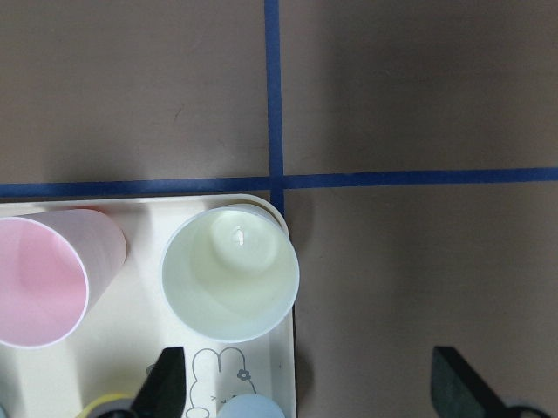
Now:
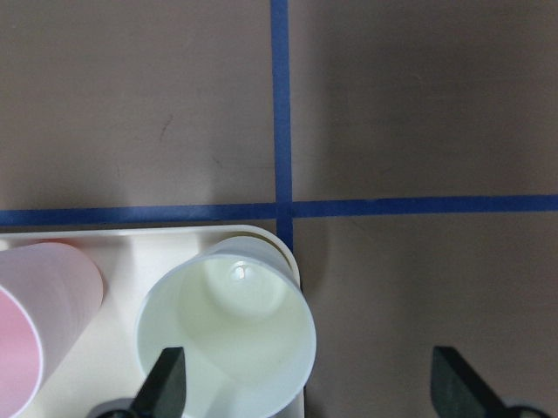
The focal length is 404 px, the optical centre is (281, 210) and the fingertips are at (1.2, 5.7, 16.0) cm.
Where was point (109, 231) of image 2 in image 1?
[131, 199]
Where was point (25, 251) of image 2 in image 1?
[66, 214]
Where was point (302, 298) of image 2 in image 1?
[291, 250]
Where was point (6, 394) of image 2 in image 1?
[53, 324]
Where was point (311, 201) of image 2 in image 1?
[299, 175]
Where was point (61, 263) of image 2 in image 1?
[95, 223]
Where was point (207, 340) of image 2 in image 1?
[214, 286]
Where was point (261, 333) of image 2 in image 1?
[258, 284]
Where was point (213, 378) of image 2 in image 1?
[218, 312]
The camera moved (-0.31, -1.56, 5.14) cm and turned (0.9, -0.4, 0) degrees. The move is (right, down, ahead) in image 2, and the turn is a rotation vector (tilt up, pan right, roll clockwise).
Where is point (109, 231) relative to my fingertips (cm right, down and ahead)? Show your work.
Same point in image 1: (131, 199)
Lens distortion: small
Corrected for the turn = (131, 199) rotated by (-0.9, 0.4, 0) degrees = (134, 205)
Disparity in y = 205 - 231 = -26 px
Pixels from centre = 205 - 210 = -5 px
Depth = (focal length * move down - pixels from centre * move ahead) / disparity = (404 * (-1.56) - (-5) * 5.14) / (-26) = (-630.24 - (-25.7)) / (-26) = -604.54 / (-26) = 23.3 cm
Right of the camera = (x - centre x) * depth / focal length = (109 - 281) * 23.3 / 404 = -9.9 cm
Down from the camera = (y - centre y) * depth / focal length = (231 - 210) * 23.3 / 404 = 1.2 cm
From the fingertips = (right, down, depth) - fingertips = (-9.9, 1.2, 23.3) - (1.2, 5.7, 16.0) = (-11.1, -4.5, 7.3) cm
If I closed now, would that point be between the fingertips? no
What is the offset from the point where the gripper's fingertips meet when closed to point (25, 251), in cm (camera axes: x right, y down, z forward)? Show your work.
Same point in image 1: (66, 214)
Lens distortion: small
Corrected for the turn = (66, 214) rotated by (-0.9, 0.4, 0) degrees = (70, 220)
Disparity in x = 70 - 25 = 45 px
Pixels from centre = 70 - 281 = -211 px
Depth = (focal length * move right - pixels from centre * move ahead) / disparity = (404 * (-0.31) - (-211) * 5.14) / 45 = (-125.24 - (-1084.54)) / 45 = 959.3 / 45 = 21.3 cm
Right of the camera = (x - centre x) * depth / focal length = (25 - 281) * 21.3 / 404 = -13.5 cm
Down from the camera = (y - centre y) * depth / focal length = (251 - 210) * 21.3 / 404 = 2.2 cm
From the fingertips = (right, down, depth) - fingertips = (-13.5, 2.2, 21.3) - (1.2, 5.7, 16.0) = (-14.7, -3.5, 5.3) cm
If I closed now, would that point be between the fingertips? no
